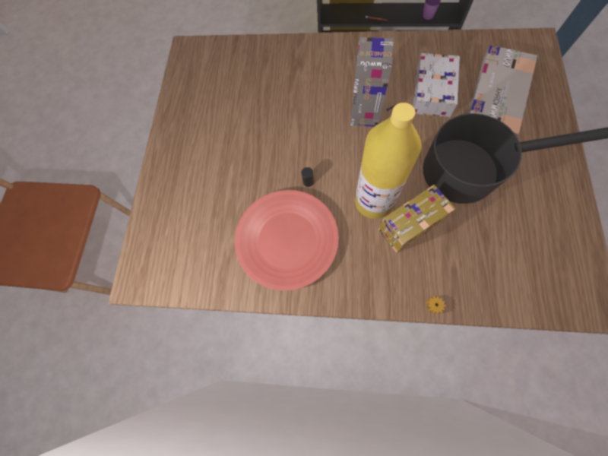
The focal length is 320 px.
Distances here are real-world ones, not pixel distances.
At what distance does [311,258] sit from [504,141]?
0.48m

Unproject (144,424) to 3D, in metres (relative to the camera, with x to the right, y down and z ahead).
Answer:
(-0.383, 0.472, 0.774)

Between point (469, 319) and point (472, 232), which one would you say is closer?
point (469, 319)

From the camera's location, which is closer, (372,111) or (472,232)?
(472,232)

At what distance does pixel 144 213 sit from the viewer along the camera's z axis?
2.533 feet

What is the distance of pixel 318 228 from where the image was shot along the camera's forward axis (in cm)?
71.8

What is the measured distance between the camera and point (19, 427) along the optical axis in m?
1.50

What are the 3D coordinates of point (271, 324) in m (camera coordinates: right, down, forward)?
(-0.156, 0.468, 1.556)

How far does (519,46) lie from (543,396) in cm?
138.6

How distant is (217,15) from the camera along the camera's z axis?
87.97 inches

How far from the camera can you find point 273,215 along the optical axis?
73.9cm

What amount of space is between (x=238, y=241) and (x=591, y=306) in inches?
28.51

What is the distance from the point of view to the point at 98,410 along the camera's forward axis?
1495 millimetres

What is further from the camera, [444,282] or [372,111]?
[372,111]

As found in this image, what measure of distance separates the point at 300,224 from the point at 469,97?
20.93 inches

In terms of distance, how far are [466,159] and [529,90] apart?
0.761 feet

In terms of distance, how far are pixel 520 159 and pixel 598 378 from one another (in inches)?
53.67

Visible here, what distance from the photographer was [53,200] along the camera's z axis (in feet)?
4.38

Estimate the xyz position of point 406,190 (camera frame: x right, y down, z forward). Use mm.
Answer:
(236, -86, 738)

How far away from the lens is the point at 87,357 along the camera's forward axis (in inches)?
62.00

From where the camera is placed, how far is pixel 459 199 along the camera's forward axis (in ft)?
2.29
